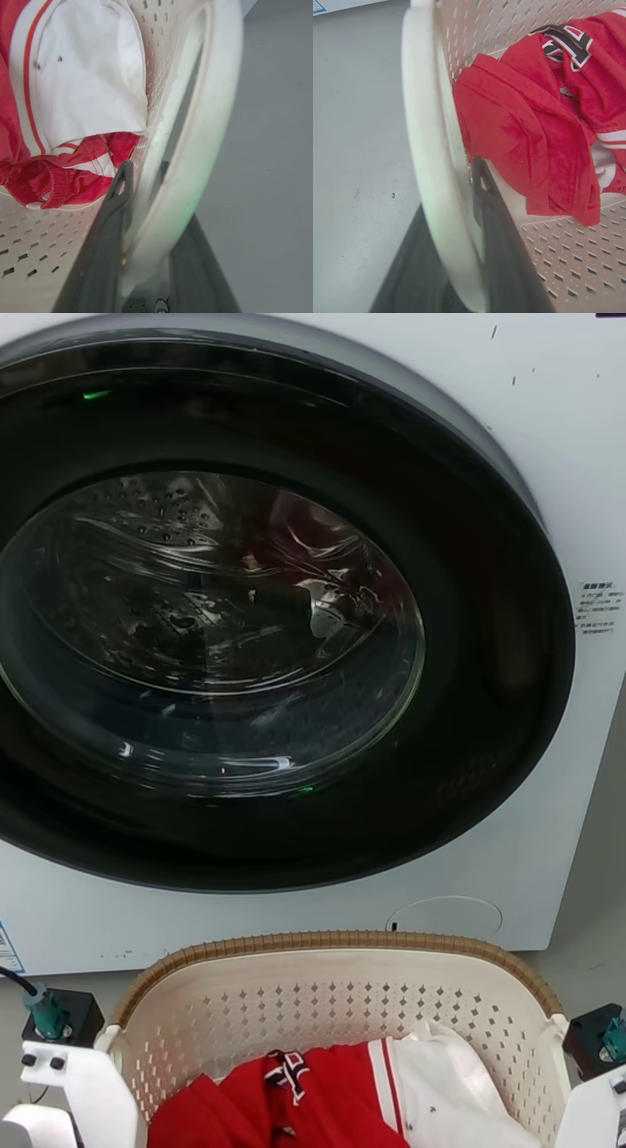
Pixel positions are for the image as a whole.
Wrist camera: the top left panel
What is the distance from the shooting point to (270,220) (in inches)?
15.63

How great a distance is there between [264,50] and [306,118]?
6.11 inches

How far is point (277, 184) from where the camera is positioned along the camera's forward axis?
1.344 feet

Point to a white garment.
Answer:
(80,77)

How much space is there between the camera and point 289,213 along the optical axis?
40.1 centimetres

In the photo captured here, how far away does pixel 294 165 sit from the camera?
415 millimetres

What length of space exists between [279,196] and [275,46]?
0.295m

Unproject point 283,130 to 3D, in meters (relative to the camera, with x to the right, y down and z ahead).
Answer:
(0.236, -0.050, 0.421)

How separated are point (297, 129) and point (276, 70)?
12.1 centimetres

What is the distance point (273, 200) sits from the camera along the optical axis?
0.404 metres

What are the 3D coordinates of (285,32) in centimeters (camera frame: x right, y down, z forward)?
(26.0, -25.2, 44.6)

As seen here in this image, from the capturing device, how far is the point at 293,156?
417 mm

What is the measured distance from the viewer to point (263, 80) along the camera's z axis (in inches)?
16.84

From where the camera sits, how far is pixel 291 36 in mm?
446

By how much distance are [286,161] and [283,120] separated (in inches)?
3.12
